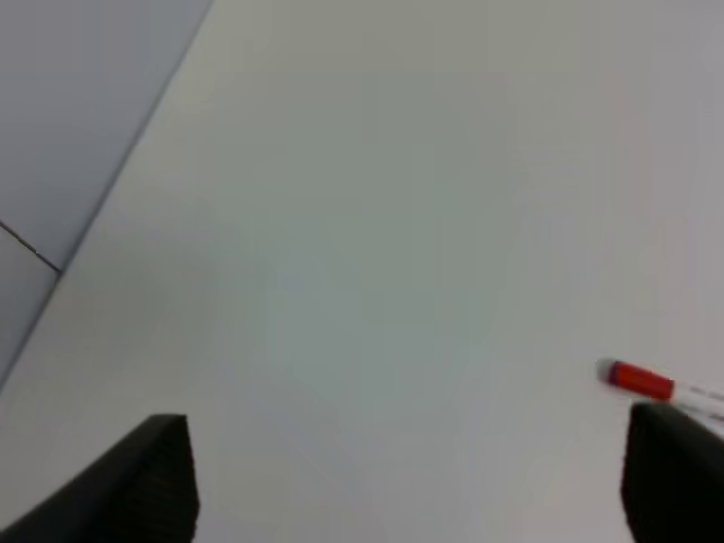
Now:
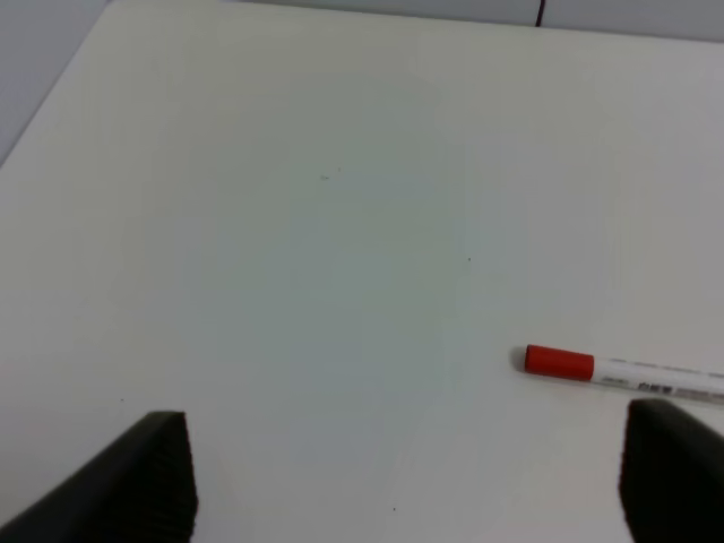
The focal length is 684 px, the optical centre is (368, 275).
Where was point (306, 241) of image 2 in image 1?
[421, 221]
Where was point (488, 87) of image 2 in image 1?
[631, 54]
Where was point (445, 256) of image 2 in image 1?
[551, 253]
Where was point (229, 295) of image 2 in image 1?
[346, 270]
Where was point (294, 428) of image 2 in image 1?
[393, 407]
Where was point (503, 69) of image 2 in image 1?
[652, 31]
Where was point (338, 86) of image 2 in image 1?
[474, 38]
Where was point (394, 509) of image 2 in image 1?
[468, 494]
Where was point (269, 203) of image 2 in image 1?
[391, 174]
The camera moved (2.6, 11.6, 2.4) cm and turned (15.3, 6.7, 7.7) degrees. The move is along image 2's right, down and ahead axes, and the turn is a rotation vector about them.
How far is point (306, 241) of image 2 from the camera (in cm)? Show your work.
Match in image 1: (421, 221)
Lens distortion: small
Without the rotation = (421, 221) rotated by (-15.3, -6.7, -7.7) degrees = (345, 404)
Shift in y = 404 - 241 = 163 px
Pixels from centre = 404 - 275 = 129 px
Depth = (focal length · move down - pixels from centre · move ahead) / shift = (684 · 11.6 - 129 · 2.4) / 163 = (7934.4 - 309.6) / 163 = 7624.8 / 163 = 46.8 cm
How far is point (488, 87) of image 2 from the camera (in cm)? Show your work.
Match in image 1: (631, 54)
Lens distortion: small
Without the rotation = (631, 54) rotated by (-15.3, -6.7, -7.7) degrees = (514, 223)
Shift in y = 223 - 87 = 136 px
Pixels from centre = 223 - 275 = -52 px
Depth = (focal length · move down - pixels from centre · move ahead) / shift = (684 · 11.6 - (-52) · 2.4) / 136 = (7934.4 - (-124.8)) / 136 = 8059.2 / 136 = 59.3 cm
